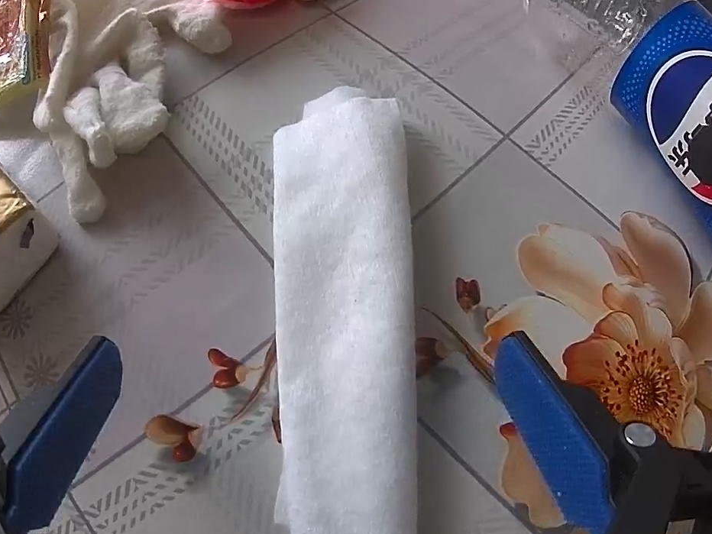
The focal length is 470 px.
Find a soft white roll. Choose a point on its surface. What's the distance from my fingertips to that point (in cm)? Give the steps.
Where the fingertips would meet: at (310, 331), depth ≈ 13.1 cm
Soft white roll: at (346, 329), depth ≈ 12.3 cm
Ahead = object depth - fingertip depth = 12.3 - 13.1 = -0.8 cm
Right of the fingertips ≈ 1.0 cm
Down from the fingertips ≈ -0.2 cm
Total distance = √(ahead² + right² + down²) = √((-0.8)² + 1.0² + (-0.2)²) = 1.3 cm
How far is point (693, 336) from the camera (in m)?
0.121
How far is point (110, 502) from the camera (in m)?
0.110
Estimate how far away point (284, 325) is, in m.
0.128
